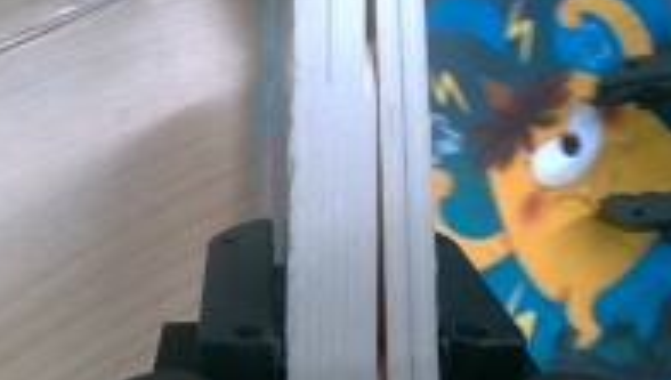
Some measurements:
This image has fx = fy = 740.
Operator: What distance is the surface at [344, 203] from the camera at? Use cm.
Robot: 8.7 cm
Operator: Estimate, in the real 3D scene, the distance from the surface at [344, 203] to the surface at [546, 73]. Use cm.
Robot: 19.5 cm
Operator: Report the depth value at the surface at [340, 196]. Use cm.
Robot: 8.7 cm
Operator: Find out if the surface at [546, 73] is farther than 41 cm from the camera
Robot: no
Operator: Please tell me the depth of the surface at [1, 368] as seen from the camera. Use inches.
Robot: 8.2 in
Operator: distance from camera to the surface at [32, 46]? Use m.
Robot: 0.229 m
